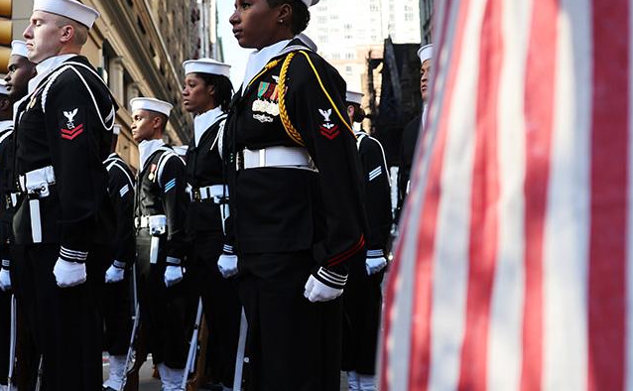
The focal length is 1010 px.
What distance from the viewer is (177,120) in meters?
47.6

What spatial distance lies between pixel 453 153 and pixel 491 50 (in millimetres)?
96

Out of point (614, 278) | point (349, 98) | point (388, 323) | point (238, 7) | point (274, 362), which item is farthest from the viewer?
point (349, 98)

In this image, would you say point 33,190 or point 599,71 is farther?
point 33,190

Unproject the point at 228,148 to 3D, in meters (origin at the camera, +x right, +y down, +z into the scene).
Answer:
(-0.31, -0.16, 3.54)

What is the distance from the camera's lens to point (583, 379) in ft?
2.60

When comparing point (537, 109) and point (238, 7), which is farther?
point (238, 7)

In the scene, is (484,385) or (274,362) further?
(274,362)

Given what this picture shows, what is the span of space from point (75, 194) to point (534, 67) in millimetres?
3086

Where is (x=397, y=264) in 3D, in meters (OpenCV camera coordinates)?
(0.07, 0.06, 0.94)

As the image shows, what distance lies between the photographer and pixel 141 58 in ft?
95.9

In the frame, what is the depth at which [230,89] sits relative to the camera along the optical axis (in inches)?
256

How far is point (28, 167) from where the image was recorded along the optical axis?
401 cm

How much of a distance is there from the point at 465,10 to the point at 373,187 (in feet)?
20.9

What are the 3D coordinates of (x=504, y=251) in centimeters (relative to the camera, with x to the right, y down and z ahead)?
(16, 5, 85)

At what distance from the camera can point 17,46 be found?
5.97m

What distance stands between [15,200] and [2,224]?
2.11 feet

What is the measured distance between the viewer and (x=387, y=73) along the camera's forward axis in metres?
44.1

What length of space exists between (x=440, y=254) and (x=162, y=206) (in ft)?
22.2

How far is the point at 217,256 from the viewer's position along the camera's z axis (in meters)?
6.05

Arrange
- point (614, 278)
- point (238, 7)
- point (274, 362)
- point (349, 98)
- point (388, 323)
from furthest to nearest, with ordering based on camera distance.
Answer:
point (349, 98) → point (238, 7) → point (274, 362) → point (388, 323) → point (614, 278)

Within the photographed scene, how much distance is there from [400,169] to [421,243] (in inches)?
292

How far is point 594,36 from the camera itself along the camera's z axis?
84 centimetres
